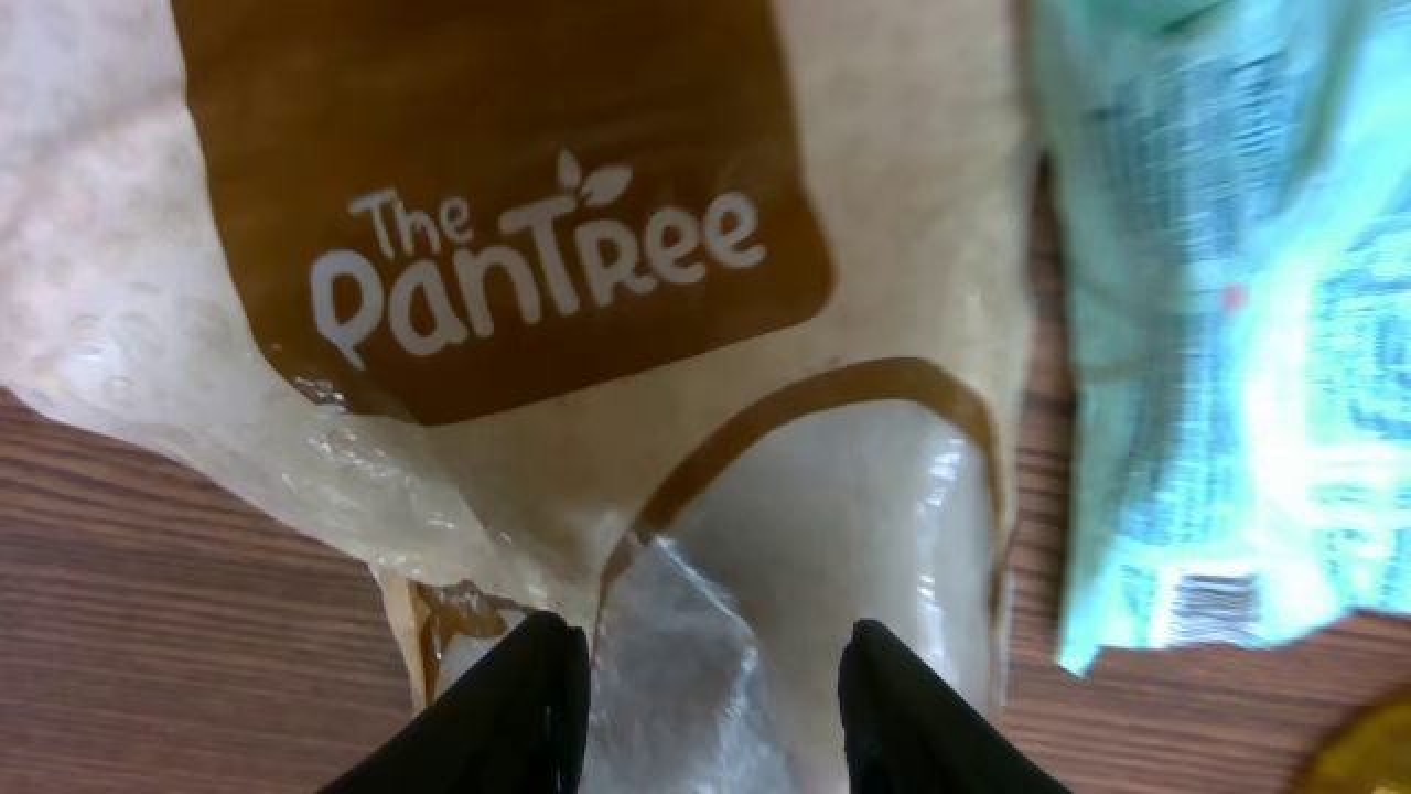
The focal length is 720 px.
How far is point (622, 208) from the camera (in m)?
0.115
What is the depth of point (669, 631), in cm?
14.5
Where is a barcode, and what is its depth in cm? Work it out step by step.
Position in the image: (1202, 601)
Endpoints: (1171, 609), (1257, 609)
Span in pixels = 1257 − 1171 = 86 px
True span ≈ 1.6 cm
Distance = focal length × true span / span in pixels = 720 × 1.6 / 86 = 13.4 cm
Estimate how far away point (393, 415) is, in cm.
13.1
